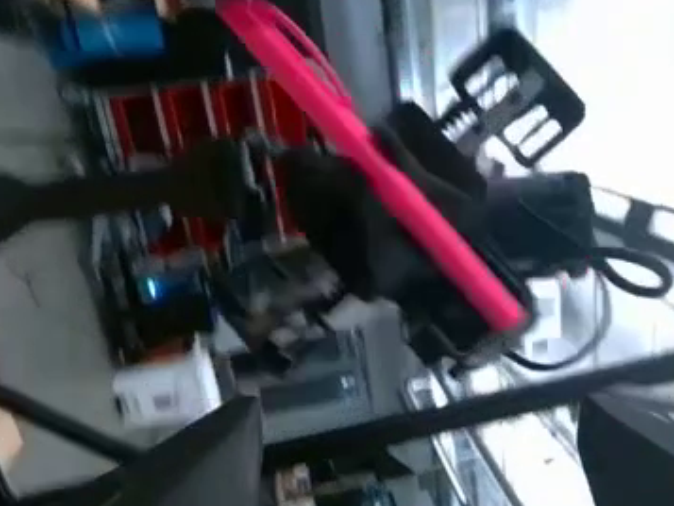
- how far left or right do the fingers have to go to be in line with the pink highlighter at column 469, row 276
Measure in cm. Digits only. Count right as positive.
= 2.1
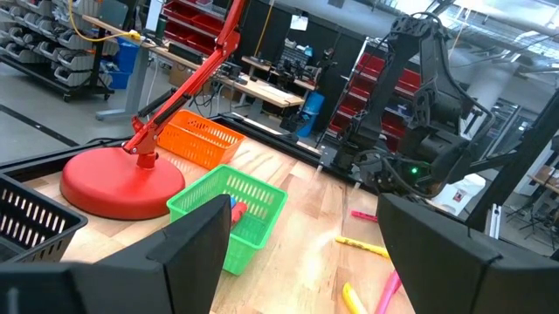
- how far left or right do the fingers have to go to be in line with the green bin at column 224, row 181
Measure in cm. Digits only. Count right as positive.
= -10.0
